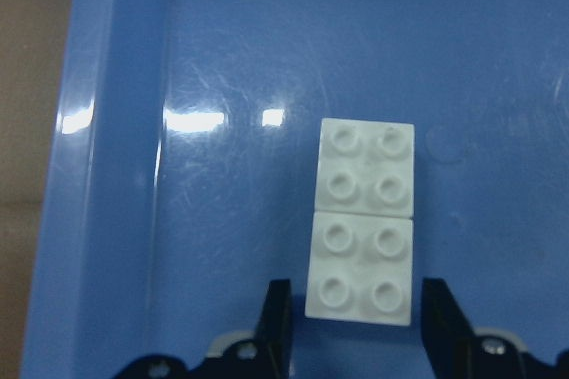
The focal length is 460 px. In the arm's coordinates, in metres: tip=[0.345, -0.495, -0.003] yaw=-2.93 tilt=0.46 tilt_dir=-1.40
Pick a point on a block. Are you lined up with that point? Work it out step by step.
Block: at (361, 259)
Where the gripper would land: (357, 309)
Error right in the picture ≈ 0.000 m
Error up in the picture ≈ 0.014 m
Picture right, in the arm's axes = (cos(yaw), sin(yaw)) = (cos(-2.93), sin(-2.93)) = (-0.978, -0.210)
Picture up, in the arm's axes = (-sin(yaw), cos(yaw)) = (0.210, -0.978)
Move = error right × picture right + error up × picture up = 0.000 × (-0.978, -0.210) + 0.014 × (0.210, -0.978) = (0.003, -0.014) m
Goal = tip + move = (0.345, -0.495) + (0.003, -0.014) = (0.348, -0.509) m
Distance to move = √(0.003² + (-0.014)²) = 0.014 m
Lined up (within 0.02 m)? 0.014 < 0.02, so yes
